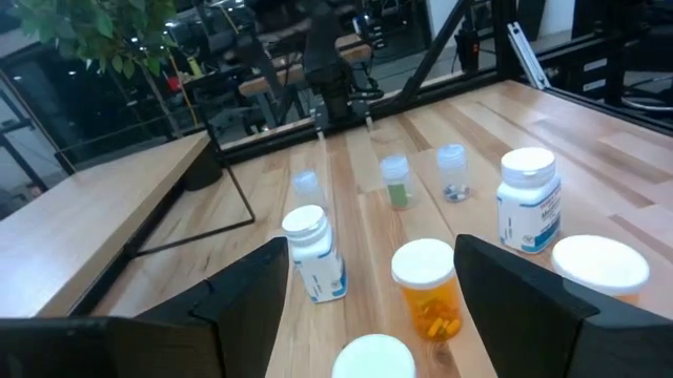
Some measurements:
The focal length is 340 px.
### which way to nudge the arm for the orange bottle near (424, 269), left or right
right

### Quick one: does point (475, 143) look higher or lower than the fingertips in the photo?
higher

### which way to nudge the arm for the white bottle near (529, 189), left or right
right

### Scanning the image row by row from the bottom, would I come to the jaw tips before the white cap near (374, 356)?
no

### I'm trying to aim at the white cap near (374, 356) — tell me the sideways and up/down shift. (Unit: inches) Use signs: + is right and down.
[+0.3, +3.6]

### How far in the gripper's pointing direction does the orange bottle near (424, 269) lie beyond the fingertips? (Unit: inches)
3.9

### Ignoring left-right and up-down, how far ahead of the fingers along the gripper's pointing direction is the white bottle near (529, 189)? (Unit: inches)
6.2

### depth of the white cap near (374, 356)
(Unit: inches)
7.2

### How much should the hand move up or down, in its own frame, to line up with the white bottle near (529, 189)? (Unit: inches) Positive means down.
+1.3

